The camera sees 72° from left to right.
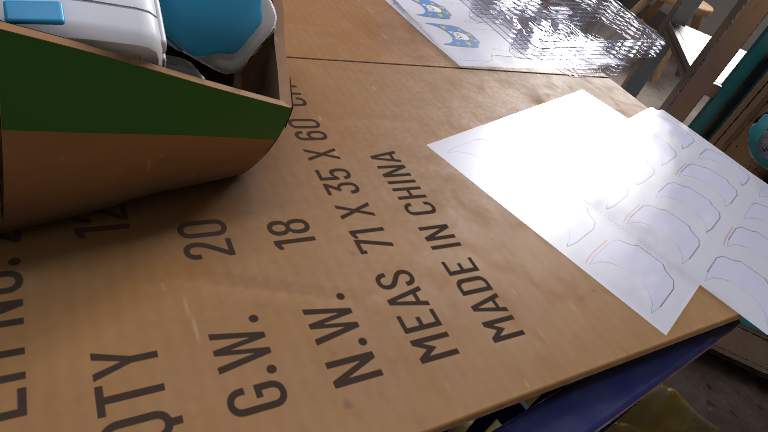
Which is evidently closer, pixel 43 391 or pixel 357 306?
pixel 43 391

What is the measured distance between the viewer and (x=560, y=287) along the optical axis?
290 mm

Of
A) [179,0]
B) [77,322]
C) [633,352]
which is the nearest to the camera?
[77,322]

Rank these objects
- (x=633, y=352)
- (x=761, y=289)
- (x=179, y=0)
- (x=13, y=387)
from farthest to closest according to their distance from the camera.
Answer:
(x=761, y=289) → (x=633, y=352) → (x=179, y=0) → (x=13, y=387)

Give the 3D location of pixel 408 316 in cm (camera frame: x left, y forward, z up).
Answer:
(-1.1, 24.1, -4.6)

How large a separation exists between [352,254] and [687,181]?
1.074 ft

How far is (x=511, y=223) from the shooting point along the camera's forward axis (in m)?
0.32

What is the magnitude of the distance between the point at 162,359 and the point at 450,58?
14.96 inches

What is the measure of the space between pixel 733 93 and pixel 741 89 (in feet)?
0.04

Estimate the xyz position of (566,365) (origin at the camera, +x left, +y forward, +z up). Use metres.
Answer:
(-0.086, 0.248, -0.070)

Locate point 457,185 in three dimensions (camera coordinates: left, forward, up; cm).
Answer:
(-4.6, 33.3, 1.9)

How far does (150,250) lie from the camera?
0.23 m

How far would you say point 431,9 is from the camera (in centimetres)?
56.1

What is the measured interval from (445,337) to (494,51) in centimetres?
37.4

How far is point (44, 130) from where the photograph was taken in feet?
0.56

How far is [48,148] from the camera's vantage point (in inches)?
7.04

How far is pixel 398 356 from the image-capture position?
22.3cm

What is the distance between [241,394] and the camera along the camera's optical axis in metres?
0.19

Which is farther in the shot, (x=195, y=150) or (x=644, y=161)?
(x=644, y=161)

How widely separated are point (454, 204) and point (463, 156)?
0.187 feet

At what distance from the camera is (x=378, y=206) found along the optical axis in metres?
0.29

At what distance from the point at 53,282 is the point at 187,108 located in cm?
8.3

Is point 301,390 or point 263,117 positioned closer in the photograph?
point 301,390
